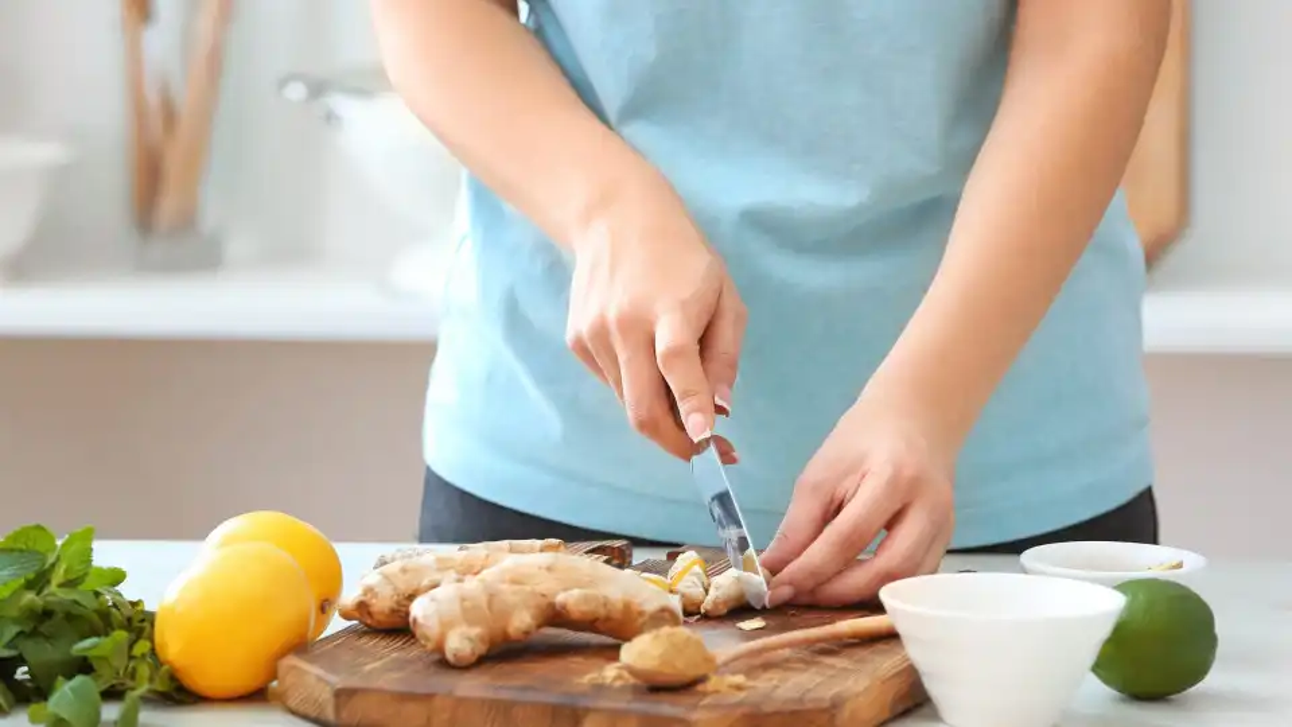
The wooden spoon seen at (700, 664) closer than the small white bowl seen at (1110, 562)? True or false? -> true
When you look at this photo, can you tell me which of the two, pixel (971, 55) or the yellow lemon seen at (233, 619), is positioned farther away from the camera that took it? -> pixel (971, 55)
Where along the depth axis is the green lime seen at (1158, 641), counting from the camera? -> 112.4 cm
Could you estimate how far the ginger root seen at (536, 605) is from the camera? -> 115.3 cm
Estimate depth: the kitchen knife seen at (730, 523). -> 130.0 cm
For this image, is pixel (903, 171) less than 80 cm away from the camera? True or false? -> false
